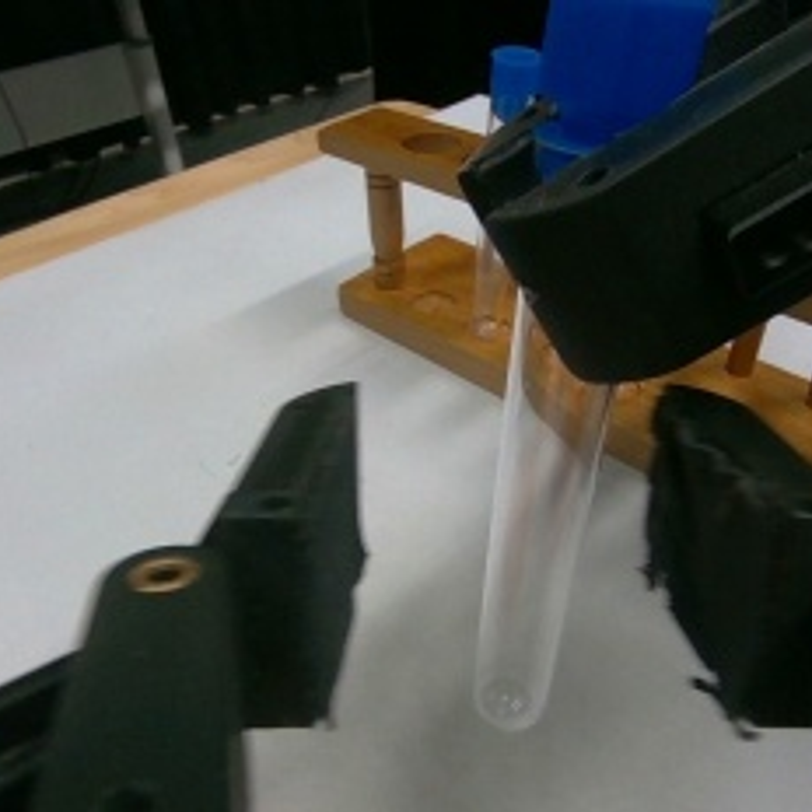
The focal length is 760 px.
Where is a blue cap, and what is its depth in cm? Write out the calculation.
Location: (624, 43)
Opposite edges: (544, 80), (694, 80)
Size in the image = 694 - 544 = 150 px
Physical size ~ 1.4 cm
Depth = focal length * physical size / size in the image = 760 * 1.4 / 150 = 7.1 cm
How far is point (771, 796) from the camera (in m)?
0.183
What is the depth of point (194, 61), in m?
2.140
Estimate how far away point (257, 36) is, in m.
2.239
